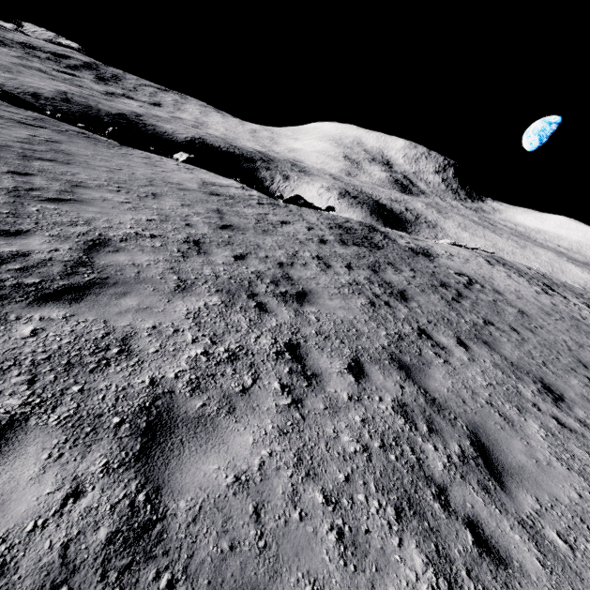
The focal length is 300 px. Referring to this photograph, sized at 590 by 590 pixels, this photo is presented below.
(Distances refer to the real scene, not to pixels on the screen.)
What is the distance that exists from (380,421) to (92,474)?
2.99 meters

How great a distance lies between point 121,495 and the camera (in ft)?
6.69

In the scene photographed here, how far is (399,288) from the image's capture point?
9780mm

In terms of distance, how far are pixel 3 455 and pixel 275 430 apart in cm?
205

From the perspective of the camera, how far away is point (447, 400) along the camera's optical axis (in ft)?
15.8

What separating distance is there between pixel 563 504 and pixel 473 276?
14571 millimetres

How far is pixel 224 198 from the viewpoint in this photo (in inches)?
516

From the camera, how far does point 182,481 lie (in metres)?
2.25

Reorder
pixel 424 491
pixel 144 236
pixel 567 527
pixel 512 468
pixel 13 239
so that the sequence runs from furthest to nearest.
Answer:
pixel 144 236 → pixel 13 239 → pixel 512 468 → pixel 567 527 → pixel 424 491

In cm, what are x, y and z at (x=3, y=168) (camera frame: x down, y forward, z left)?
(-307, 726, 707)

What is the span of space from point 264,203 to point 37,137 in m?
9.16

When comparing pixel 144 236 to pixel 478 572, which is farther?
pixel 144 236

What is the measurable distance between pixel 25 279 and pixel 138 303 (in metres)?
1.33

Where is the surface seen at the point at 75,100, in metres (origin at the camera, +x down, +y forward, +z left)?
(-50.19, 77.52, 56.75)

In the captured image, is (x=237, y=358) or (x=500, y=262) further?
(x=500, y=262)

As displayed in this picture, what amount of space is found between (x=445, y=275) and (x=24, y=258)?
47.8 feet

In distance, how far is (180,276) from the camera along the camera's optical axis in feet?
17.7

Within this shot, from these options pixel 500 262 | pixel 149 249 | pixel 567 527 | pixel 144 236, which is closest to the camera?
pixel 567 527

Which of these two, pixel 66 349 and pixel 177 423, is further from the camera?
pixel 66 349

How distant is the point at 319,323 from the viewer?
5660 mm

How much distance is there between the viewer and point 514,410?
5.34 m

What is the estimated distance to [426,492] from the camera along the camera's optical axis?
3.00m

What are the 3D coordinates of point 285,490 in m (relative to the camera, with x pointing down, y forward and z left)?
(1.62, 2.49, 0.08)
